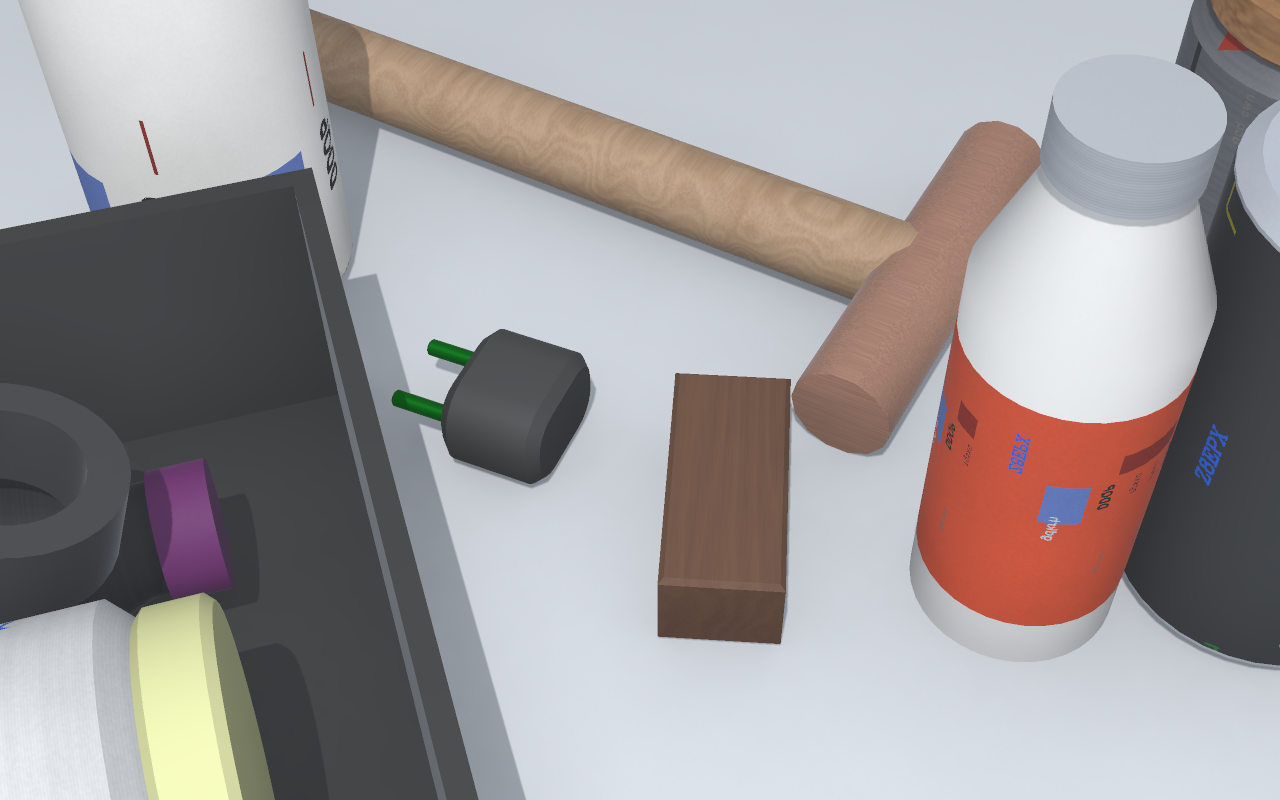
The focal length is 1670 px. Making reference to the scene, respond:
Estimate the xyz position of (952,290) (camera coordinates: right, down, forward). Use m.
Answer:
(0.081, -0.028, 0.433)

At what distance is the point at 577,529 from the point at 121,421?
0.118 metres

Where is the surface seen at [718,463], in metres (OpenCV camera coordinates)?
(0.018, 0.015, 0.394)

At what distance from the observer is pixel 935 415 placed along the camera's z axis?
0.434m

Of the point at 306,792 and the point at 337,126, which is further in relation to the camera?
the point at 337,126

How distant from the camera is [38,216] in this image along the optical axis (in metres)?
0.487

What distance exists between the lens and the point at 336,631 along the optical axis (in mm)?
388

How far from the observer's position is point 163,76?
15.05 inches

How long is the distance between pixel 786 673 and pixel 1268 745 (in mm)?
107

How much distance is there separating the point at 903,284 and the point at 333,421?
15.0 centimetres

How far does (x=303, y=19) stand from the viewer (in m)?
0.406

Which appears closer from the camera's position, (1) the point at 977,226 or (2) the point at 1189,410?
(2) the point at 1189,410

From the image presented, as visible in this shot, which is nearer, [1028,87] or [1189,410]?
[1189,410]

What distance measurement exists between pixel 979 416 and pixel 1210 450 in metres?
0.051

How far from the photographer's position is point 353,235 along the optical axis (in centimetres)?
48.0

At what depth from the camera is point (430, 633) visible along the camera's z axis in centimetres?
30.2

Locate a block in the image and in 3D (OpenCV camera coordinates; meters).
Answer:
(725, 510), at (0.020, 0.025, 0.385)

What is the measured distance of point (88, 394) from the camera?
0.410 m

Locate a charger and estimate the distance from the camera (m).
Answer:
(508, 403), 0.405 m
